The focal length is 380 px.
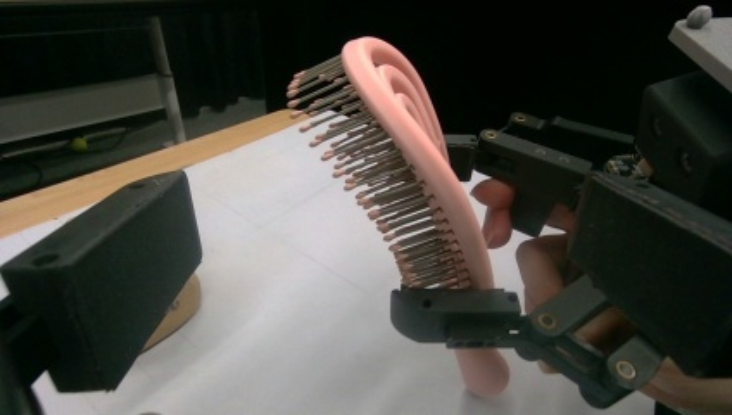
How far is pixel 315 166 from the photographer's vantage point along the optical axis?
479 millimetres

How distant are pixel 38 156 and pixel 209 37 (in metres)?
1.01

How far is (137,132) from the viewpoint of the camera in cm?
197.4

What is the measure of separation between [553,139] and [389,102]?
0.347 feet

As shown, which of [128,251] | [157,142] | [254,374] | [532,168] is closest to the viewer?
[128,251]

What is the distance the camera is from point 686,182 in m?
0.12

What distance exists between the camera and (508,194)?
17.7 centimetres

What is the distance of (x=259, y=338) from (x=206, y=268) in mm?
89

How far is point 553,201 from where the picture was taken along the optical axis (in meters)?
0.17

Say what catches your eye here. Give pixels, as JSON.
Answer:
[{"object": "brush", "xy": [406, 173]}]

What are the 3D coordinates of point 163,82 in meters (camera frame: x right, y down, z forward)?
(-0.855, -0.530, 1.574)

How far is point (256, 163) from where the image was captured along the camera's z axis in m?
0.47

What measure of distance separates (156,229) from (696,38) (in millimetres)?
158

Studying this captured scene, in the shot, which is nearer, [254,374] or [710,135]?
[710,135]

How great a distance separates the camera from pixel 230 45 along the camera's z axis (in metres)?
2.17

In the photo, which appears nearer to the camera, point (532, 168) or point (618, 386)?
point (618, 386)

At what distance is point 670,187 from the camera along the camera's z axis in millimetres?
129

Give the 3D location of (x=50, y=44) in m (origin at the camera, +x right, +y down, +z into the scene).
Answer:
(-1.111, -0.578, 1.314)
